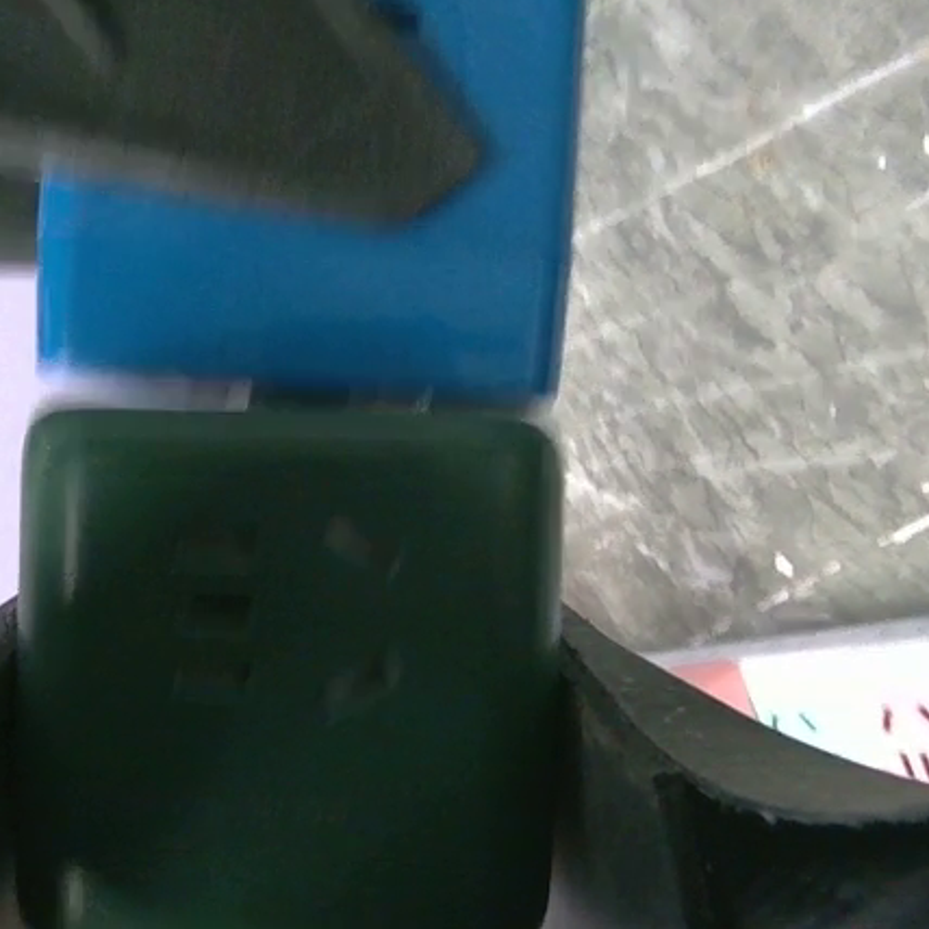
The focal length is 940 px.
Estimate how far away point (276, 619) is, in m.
0.094
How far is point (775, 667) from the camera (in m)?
0.307
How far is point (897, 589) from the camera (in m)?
0.294
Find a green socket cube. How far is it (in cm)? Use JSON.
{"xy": [291, 695], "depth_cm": 9.5}
